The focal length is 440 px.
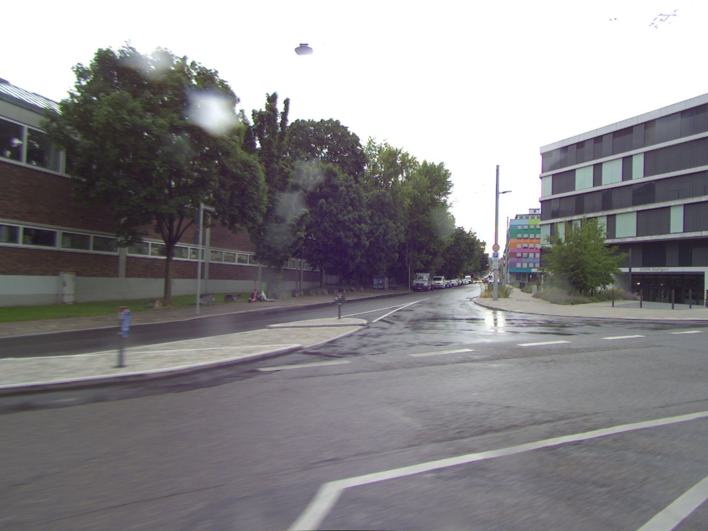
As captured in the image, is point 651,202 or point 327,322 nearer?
point 327,322

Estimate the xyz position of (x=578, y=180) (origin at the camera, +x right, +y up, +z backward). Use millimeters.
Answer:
(32215, 11727, -63375)

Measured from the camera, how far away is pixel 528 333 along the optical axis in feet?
37.1

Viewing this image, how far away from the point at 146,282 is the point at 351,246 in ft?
55.5

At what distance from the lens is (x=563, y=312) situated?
64.0 ft

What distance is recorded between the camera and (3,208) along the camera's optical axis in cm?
1738

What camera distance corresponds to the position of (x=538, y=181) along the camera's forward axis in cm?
6935

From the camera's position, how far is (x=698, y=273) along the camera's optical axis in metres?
48.9

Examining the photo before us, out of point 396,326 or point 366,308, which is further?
point 366,308

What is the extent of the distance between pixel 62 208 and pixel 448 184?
5130cm

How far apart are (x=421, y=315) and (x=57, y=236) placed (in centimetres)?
1658

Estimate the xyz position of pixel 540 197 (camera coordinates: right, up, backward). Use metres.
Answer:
(29.25, 10.26, -68.89)

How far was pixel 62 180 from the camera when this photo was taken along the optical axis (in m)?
19.9

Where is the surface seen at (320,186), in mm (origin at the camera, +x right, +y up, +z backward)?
(-2694, 6034, -34798)

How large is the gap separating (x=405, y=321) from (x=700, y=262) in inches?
1973

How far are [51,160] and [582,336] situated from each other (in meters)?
22.0

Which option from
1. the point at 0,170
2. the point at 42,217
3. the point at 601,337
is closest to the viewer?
the point at 601,337

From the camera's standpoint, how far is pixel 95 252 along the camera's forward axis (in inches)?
845

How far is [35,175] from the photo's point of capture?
1858 centimetres

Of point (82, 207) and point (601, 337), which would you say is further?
point (82, 207)

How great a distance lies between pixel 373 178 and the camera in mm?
52333

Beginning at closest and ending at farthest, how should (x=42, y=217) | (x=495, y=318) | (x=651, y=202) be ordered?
(x=42, y=217) → (x=495, y=318) → (x=651, y=202)

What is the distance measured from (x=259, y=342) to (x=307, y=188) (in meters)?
26.6
